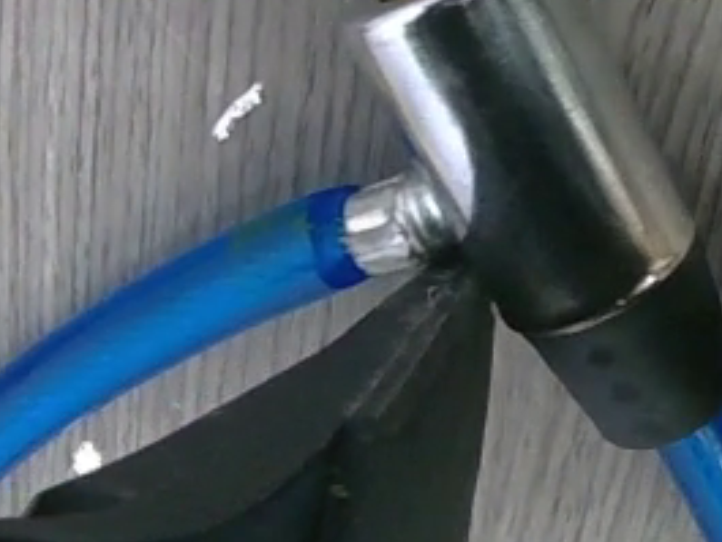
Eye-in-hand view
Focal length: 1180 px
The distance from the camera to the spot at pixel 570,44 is 0.123 meters.
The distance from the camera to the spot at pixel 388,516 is 0.099 meters.
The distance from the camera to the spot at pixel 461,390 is 0.132 meters.
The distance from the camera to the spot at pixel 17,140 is 0.165 meters.
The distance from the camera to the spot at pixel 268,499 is 0.078 meters.
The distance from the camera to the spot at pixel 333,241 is 0.150 meters.
